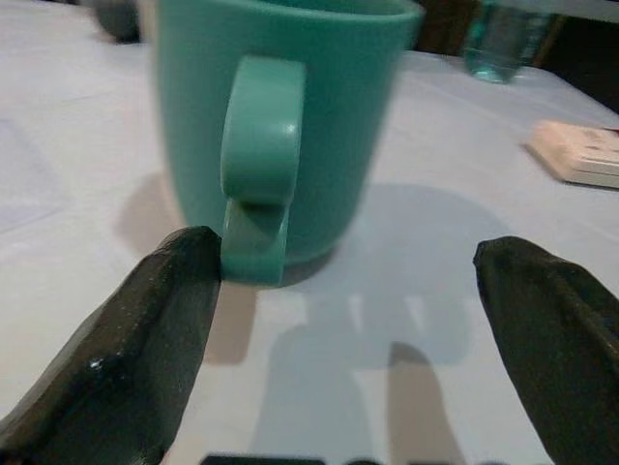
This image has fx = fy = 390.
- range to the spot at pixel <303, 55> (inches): 3.6
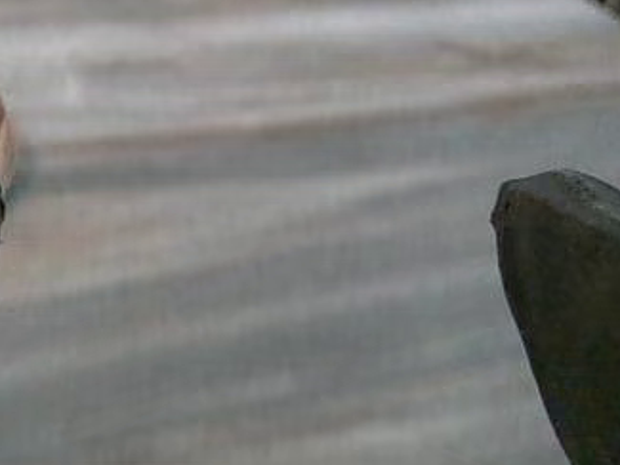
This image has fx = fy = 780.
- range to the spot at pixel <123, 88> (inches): 13.5
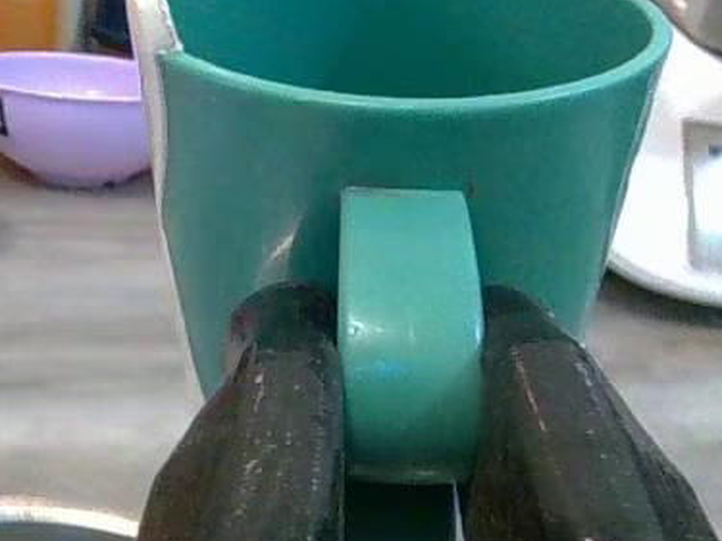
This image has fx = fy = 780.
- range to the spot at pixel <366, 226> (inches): 3.5
